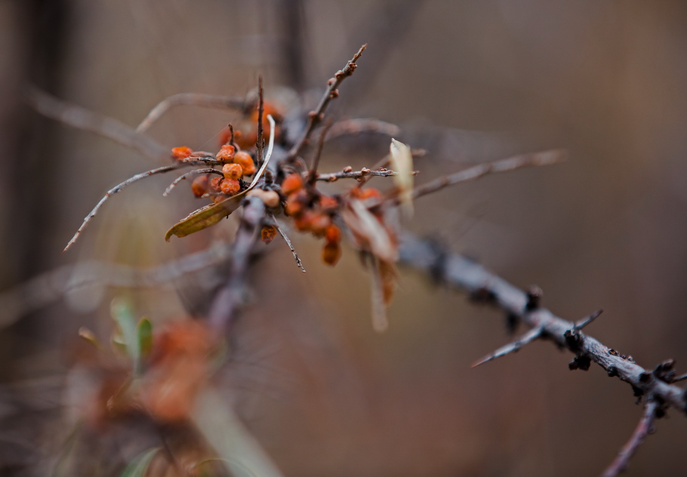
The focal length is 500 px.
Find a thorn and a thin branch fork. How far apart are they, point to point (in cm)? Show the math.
Thorn: at (512, 346), depth ≈ 14.4 cm
Thin branch fork: at (324, 102), depth ≈ 14.0 cm
Difference in the image plane ≈ 8.7 cm
Depth difference = 14.4 − 14.0 = 0.4 cm
Total distance = √(difference in the image plane² + depth difference²) = √(8.7² + 0.4²) = 8.7 cm
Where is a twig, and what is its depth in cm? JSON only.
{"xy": [491, 169], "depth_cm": 16.8}
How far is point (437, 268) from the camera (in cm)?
23.3
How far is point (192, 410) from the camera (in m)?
0.204
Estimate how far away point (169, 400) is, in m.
0.199
